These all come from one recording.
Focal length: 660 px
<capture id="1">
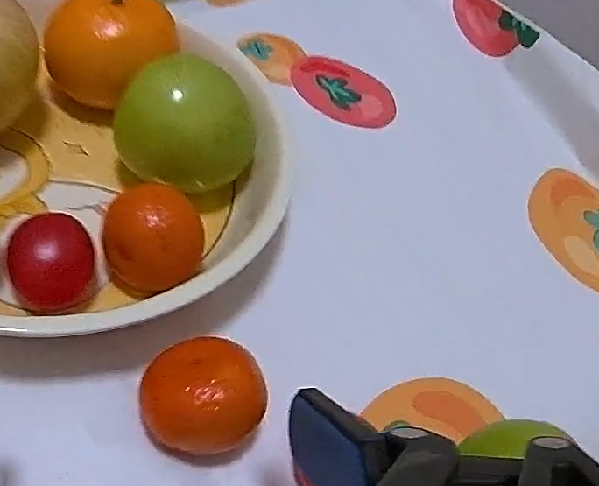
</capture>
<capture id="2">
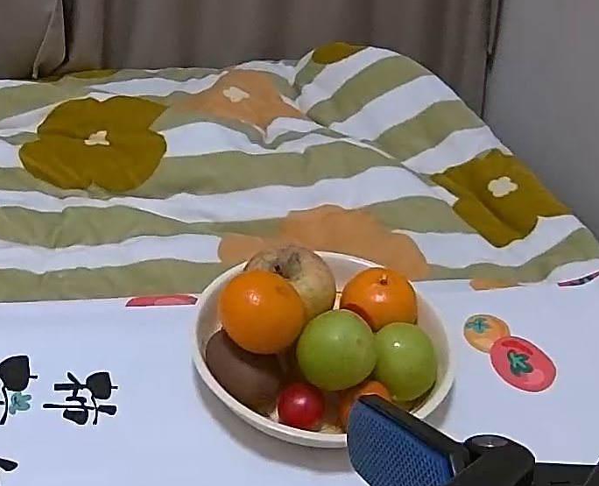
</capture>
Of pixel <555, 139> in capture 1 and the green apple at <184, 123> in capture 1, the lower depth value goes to the green apple at <184, 123> in capture 1.
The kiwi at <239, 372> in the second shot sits 17.1 inches from the camera.
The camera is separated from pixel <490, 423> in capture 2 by 18.4 inches.
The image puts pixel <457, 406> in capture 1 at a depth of 9.9 inches.
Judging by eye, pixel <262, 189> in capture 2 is 39.4 inches from the camera.
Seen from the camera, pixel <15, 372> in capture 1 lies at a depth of 7.9 inches.
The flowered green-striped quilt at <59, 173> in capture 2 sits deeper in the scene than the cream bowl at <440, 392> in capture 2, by 22.7 inches.
